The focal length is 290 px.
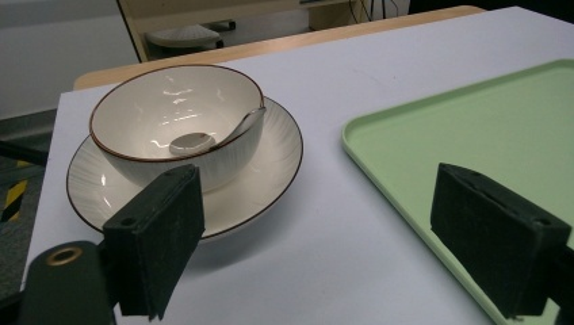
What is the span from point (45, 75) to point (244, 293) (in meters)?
1.355

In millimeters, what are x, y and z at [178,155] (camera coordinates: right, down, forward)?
(-85, -6, 227)

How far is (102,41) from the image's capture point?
3.700ft

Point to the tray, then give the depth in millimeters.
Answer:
[488,136], 289 millimeters

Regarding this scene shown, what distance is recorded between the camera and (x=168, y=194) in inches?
3.03

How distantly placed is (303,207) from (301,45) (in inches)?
13.76

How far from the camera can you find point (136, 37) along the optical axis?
118.7cm

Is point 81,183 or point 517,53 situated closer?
point 81,183

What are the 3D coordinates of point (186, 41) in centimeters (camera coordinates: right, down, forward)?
(-56.0, -67.1, 161.7)

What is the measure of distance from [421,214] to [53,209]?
11.09 inches

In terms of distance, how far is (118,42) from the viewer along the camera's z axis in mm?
1156

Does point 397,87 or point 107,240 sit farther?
point 397,87

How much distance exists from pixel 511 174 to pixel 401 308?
165 mm

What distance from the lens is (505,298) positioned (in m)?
0.070

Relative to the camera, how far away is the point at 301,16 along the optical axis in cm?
210.5

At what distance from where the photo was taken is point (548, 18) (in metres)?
0.533

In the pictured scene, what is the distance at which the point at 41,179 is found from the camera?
40.58 inches

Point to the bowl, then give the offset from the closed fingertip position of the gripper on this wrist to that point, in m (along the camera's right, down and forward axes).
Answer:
[175,125], offset (-0.101, -0.038, 0.125)

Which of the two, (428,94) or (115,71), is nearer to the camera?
(428,94)
